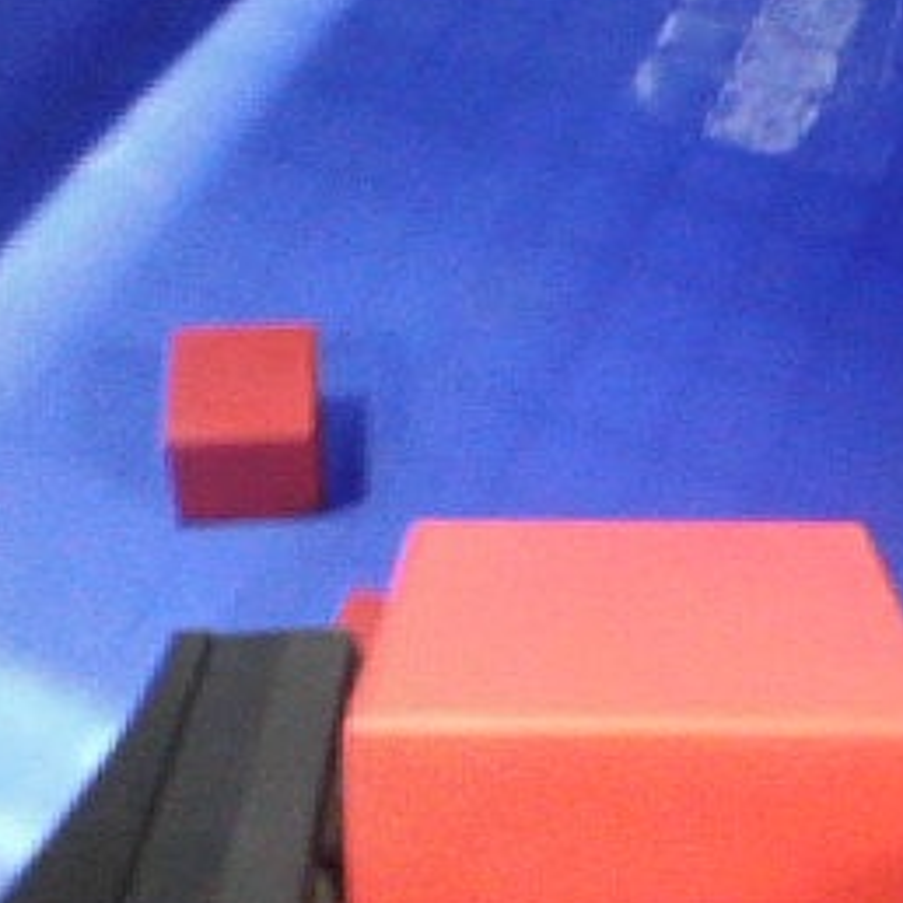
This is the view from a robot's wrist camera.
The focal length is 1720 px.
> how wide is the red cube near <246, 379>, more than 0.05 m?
no
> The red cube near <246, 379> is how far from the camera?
It's 0.420 m away.
